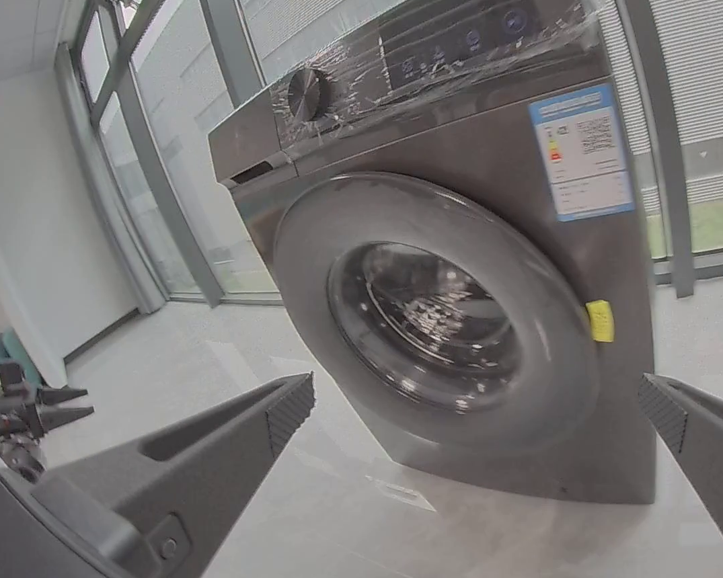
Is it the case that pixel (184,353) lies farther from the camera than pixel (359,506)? Yes.
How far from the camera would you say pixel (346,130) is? 346 mm.
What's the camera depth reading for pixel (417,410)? 595 mm.
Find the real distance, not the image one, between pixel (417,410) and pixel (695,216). 935 mm.
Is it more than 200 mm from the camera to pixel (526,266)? Yes.
